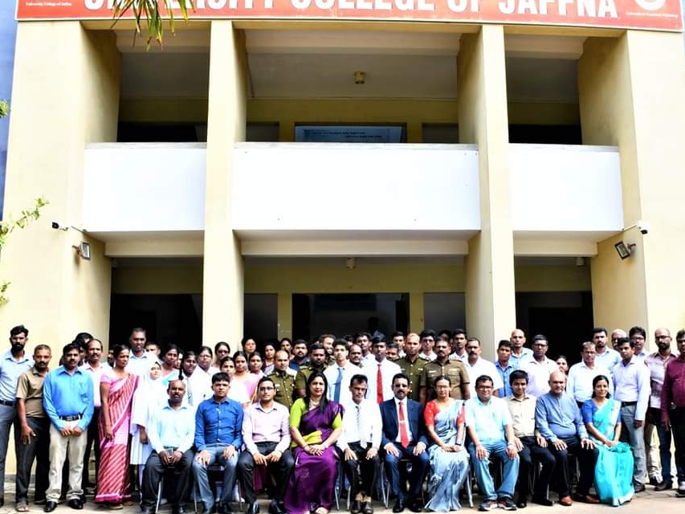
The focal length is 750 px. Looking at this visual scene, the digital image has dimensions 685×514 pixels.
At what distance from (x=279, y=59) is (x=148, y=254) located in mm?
3991

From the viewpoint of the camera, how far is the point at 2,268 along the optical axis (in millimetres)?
10389

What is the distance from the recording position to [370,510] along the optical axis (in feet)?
23.7

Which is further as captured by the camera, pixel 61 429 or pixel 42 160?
pixel 42 160

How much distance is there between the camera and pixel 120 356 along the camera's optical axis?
7.98 meters

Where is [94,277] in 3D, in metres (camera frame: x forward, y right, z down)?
(11.63, -3.83, 0.32)

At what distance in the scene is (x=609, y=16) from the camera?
36.5 ft

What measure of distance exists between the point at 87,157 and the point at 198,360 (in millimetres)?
4294

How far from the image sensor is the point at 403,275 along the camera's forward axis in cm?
1454

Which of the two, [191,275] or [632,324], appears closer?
[632,324]

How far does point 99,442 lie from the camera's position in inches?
312

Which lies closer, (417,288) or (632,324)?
(632,324)

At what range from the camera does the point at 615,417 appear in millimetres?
7884

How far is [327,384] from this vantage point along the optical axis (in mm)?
8069

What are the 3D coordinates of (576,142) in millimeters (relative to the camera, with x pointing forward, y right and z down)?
(14807, 4697, -2291)

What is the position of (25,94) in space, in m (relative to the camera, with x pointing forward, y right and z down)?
(10.81, -4.54, -2.33)

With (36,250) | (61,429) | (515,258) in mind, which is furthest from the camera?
(515,258)

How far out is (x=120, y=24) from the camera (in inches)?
434

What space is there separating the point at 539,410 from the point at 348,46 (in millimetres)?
6682

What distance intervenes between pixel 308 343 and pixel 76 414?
674cm

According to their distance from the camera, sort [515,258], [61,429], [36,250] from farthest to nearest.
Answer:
1. [515,258]
2. [36,250]
3. [61,429]

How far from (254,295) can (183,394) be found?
6.88 meters

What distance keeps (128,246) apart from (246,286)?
9.79 feet
